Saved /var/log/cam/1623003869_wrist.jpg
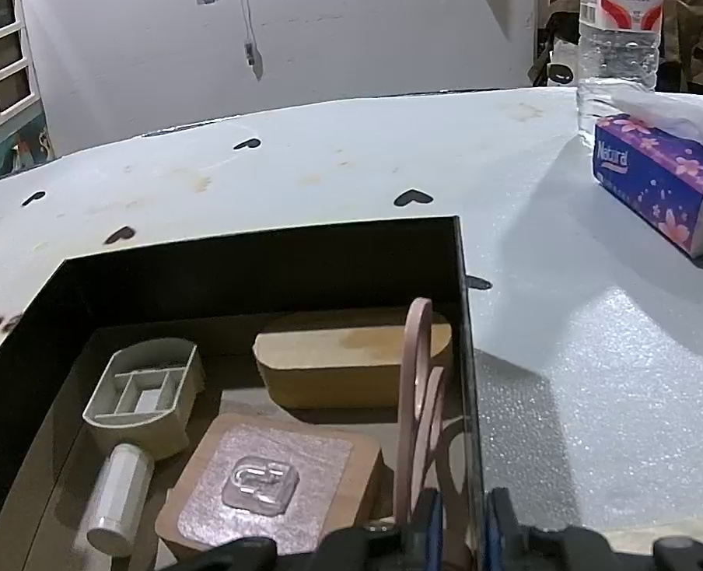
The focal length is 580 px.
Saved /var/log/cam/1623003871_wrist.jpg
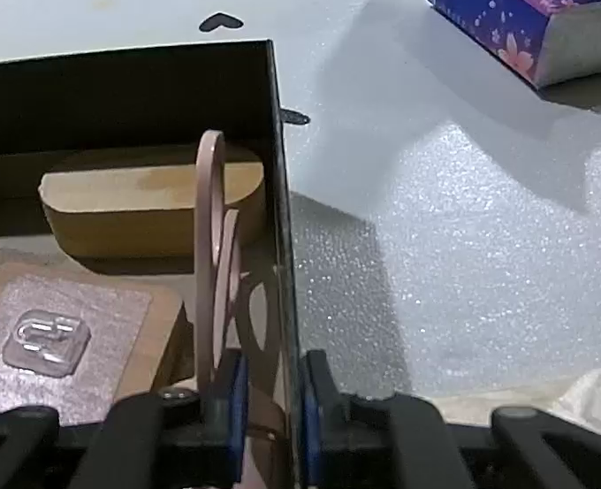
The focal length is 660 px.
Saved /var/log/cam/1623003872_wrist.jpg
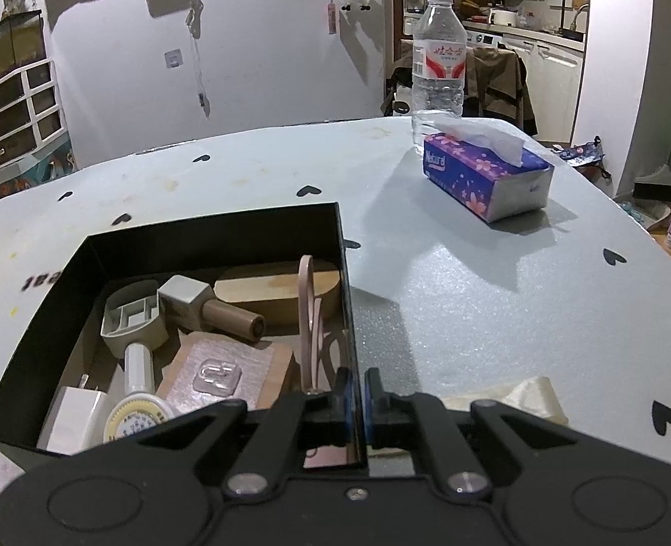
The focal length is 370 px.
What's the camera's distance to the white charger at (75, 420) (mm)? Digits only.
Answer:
165
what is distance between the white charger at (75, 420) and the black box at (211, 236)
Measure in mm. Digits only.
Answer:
154
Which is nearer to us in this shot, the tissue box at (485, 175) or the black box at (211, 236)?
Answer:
black box
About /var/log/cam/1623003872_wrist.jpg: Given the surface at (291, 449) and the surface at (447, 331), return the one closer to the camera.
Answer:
surface at (291, 449)
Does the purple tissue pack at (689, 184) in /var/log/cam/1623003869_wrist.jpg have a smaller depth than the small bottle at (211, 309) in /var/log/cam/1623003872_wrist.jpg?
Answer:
no
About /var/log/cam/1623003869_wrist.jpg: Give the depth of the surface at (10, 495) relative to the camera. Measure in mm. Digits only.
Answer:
207
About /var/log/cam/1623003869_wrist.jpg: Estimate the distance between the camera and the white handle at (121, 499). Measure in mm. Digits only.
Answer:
203
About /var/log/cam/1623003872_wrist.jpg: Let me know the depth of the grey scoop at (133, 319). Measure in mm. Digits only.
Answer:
246
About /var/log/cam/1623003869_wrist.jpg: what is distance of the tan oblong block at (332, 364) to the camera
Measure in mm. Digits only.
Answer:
239
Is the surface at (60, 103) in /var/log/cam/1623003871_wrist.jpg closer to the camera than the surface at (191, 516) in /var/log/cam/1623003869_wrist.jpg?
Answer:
no
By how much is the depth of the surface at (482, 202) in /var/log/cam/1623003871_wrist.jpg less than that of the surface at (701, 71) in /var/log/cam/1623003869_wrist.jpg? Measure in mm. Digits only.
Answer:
688
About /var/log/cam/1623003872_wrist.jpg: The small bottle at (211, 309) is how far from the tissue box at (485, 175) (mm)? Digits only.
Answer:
255
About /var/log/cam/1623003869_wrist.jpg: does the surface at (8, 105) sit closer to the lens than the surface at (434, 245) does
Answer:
no
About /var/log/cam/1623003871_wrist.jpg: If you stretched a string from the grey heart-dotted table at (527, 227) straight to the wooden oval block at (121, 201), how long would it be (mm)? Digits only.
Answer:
162
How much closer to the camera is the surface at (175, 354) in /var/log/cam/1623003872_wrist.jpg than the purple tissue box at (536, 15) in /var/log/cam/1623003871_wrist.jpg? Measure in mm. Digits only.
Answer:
67
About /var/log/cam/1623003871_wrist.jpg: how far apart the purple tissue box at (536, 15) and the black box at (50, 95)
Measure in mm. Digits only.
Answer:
235
